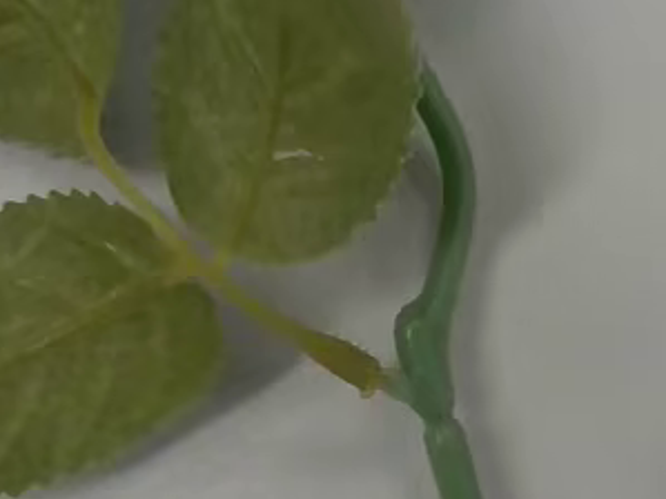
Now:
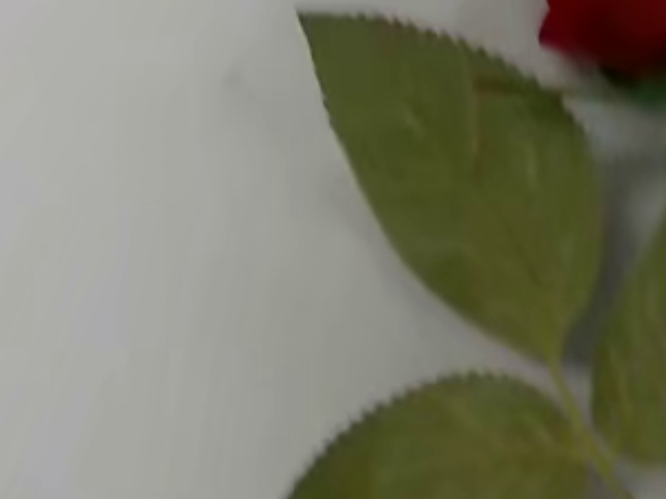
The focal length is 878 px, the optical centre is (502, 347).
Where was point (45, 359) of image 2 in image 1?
out of view
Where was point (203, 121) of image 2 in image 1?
out of view
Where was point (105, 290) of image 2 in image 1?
out of view
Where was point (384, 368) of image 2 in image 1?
out of view
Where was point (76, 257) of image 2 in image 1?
out of view
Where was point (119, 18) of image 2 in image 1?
out of view
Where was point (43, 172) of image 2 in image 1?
out of view
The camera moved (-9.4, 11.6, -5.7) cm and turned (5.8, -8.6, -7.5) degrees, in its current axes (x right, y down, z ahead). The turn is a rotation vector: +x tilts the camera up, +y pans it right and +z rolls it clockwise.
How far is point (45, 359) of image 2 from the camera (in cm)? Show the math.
In image 1: out of view, so can't triangulate
Estimated depth ≈ 17.8 cm
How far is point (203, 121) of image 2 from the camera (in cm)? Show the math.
In image 1: out of view, so can't triangulate
Estimated depth ≈ 18.1 cm
